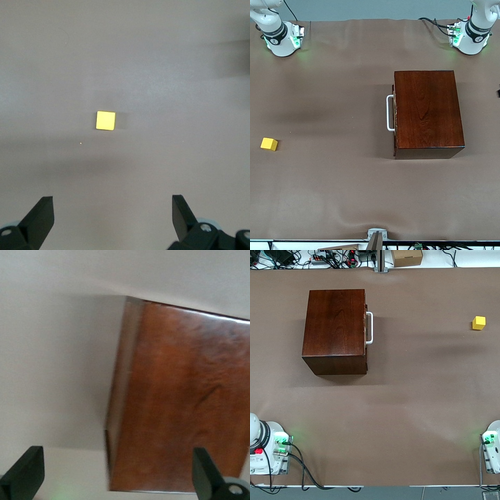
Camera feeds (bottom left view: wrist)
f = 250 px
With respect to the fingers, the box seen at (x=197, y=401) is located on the right.
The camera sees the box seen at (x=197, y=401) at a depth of 43.7 cm.
